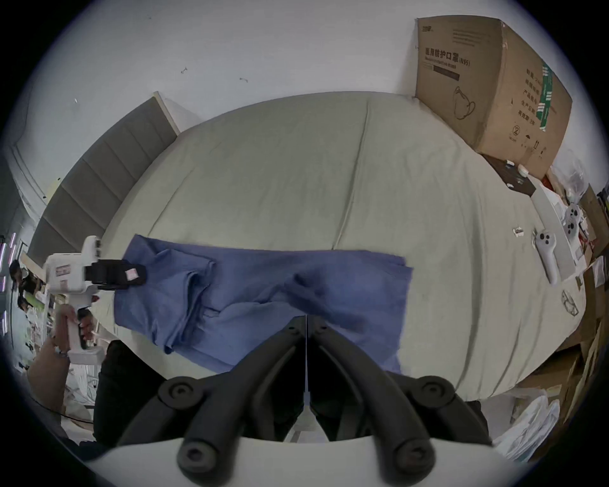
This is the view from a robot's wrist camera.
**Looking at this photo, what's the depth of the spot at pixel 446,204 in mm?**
approx. 260 millimetres

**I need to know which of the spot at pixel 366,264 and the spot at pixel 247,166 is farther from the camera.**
the spot at pixel 247,166

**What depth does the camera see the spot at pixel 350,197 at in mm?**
approx. 298 millimetres

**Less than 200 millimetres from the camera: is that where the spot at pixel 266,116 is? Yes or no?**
no

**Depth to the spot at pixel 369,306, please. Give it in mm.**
approx. 201 millimetres

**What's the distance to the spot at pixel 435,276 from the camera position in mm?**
approx. 204 millimetres

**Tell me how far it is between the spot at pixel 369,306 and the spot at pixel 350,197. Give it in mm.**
approx. 184 millimetres

